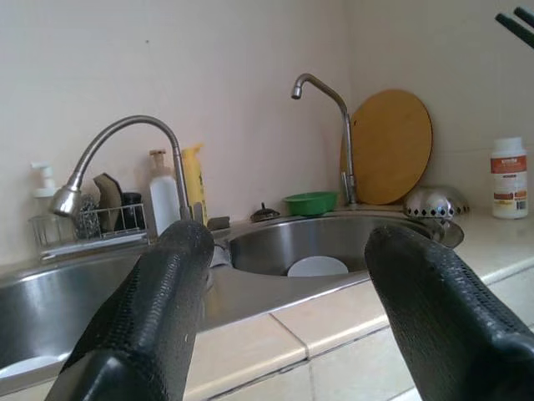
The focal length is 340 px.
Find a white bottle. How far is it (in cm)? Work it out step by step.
Location: (507, 177)
Opposite edges: (507, 138), (511, 219)
Apparent span = sqrt((511 - 507)^2 + (219 - 138)^2) = 81 px
Real span ≈ 13.7 cm
Depth = focal length * real span / apparent span = 340 * 13.7 / 81 = 57.5 cm
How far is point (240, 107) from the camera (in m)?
0.861
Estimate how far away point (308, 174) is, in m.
0.954
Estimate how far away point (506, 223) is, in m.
0.556
